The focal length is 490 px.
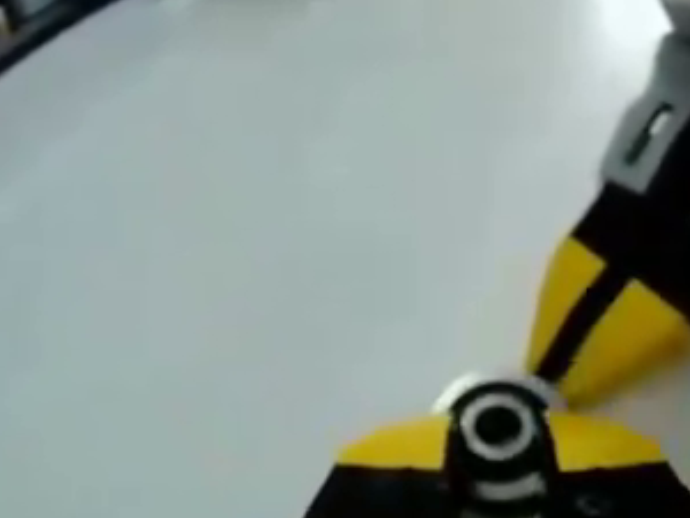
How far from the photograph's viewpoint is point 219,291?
215 millimetres

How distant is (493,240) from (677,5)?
0.117 m

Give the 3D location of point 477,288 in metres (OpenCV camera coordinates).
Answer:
(0.049, 0.012, 0.180)

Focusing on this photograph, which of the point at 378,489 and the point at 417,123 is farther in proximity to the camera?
the point at 417,123

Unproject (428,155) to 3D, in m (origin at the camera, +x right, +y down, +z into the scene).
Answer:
(0.043, -0.053, 0.246)

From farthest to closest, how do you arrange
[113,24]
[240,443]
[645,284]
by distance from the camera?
[113,24] > [240,443] > [645,284]

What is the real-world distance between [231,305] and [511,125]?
17.2cm

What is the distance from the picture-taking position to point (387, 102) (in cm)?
29.4

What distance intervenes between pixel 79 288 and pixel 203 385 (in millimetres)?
113

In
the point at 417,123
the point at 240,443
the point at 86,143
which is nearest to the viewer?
the point at 240,443

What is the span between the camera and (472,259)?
7.52 inches

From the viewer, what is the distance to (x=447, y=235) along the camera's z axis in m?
0.203

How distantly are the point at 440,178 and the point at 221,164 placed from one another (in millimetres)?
136

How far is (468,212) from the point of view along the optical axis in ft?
0.686

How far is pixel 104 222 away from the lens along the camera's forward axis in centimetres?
27.9

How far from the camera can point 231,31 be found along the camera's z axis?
1.605 feet

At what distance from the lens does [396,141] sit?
0.261 metres

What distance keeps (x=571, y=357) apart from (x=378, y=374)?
0.215ft

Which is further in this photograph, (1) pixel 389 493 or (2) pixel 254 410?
(2) pixel 254 410

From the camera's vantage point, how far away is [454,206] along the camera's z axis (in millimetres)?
215

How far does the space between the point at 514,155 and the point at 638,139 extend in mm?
101

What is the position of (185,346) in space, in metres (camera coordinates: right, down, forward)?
(-0.069, 0.037, 0.198)

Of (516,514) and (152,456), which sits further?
(152,456)
